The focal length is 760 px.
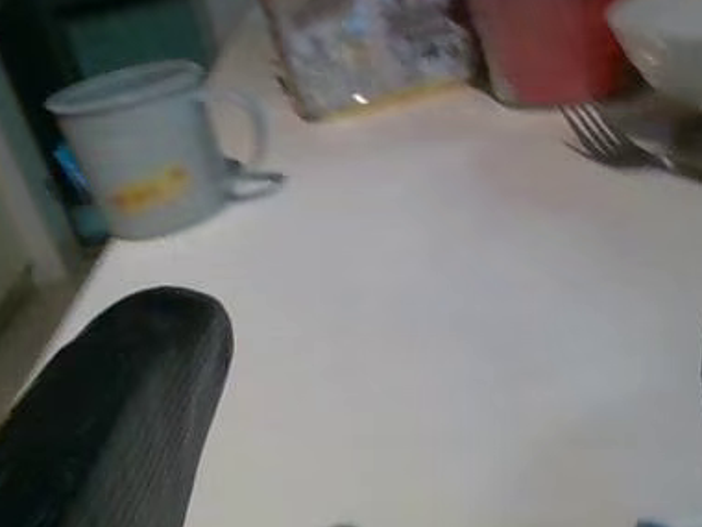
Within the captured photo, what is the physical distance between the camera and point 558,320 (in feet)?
0.85

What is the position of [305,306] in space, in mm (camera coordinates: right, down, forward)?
(-18, 17, 313)

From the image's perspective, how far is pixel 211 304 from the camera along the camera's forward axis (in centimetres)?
9.8

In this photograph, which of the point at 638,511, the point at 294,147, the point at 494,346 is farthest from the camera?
the point at 294,147

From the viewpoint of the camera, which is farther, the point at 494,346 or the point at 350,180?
the point at 350,180

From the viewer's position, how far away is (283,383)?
26.6 cm

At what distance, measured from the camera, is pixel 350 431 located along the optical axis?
234mm

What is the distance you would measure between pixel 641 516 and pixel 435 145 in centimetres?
30.6

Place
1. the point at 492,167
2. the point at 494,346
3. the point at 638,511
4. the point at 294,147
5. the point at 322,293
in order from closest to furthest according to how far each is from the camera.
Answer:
1. the point at 638,511
2. the point at 494,346
3. the point at 322,293
4. the point at 492,167
5. the point at 294,147

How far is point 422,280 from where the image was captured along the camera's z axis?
1.014 ft

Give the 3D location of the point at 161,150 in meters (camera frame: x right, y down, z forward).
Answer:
(-0.098, -0.059, 0.402)

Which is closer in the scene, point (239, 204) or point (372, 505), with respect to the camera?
point (372, 505)

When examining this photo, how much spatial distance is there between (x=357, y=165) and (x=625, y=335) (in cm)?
24.3

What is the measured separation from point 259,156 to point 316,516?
1.118 ft

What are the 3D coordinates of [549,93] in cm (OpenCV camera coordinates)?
(12.2, -10.4, 45.4)

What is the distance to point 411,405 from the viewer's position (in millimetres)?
238

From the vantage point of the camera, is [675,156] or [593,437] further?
[675,156]

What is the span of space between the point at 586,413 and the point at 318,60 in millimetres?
382

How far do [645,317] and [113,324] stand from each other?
205 mm

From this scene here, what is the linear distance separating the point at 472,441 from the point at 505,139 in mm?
257

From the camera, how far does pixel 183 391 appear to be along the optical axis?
0.286ft

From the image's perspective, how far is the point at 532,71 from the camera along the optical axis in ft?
1.48

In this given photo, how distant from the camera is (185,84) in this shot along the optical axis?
1.324 ft
